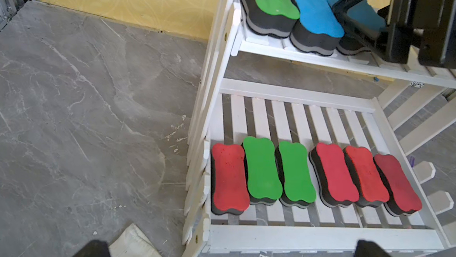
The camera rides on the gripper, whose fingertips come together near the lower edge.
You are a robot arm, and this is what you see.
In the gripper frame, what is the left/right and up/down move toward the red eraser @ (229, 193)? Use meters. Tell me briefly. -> Move 0.002 meters to the right and 0.101 meters down.
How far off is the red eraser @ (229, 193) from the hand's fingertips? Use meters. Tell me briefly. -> The red eraser @ (229, 193) lies roughly 0.168 meters from the fingertips.
